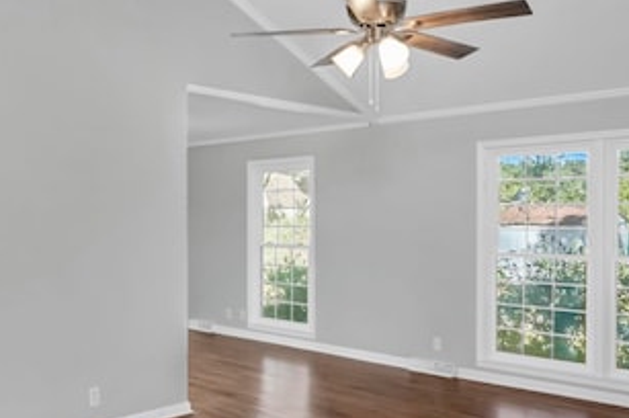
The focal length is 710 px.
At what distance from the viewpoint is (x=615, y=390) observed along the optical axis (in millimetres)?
5700

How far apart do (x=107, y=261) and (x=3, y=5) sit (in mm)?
1722

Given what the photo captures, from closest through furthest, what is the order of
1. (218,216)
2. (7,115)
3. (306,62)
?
(7,115) < (306,62) < (218,216)

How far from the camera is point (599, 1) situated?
4752 millimetres

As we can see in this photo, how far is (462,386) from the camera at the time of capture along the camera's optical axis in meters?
6.24

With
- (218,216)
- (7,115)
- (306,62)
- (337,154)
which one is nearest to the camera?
(7,115)

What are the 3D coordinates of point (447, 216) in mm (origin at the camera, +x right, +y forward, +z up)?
(1204, 6619, -71)

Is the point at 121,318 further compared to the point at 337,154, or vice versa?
the point at 337,154

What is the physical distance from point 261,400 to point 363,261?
2.12 m

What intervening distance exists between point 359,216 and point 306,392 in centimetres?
208

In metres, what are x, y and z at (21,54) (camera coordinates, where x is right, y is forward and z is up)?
(-1.79, 4.19, 0.94)

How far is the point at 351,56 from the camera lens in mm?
3201

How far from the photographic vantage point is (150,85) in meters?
4.89

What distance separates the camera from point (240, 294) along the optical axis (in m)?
8.50

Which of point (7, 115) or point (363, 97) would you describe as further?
point (363, 97)

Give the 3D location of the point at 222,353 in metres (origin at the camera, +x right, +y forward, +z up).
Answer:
(-0.99, 7.45, -1.54)

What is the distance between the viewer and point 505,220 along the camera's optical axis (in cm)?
641

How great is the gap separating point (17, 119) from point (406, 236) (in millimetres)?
3914

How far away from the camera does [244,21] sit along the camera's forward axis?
557 centimetres

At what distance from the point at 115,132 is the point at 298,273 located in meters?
3.70

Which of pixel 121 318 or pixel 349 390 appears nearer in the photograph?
pixel 121 318

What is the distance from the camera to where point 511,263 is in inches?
251

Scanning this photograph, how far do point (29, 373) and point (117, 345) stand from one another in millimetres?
641
